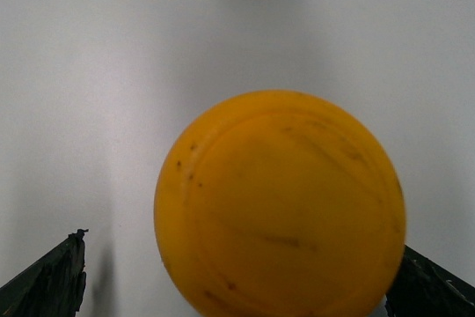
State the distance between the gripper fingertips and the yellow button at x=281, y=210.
about 1.7 inches
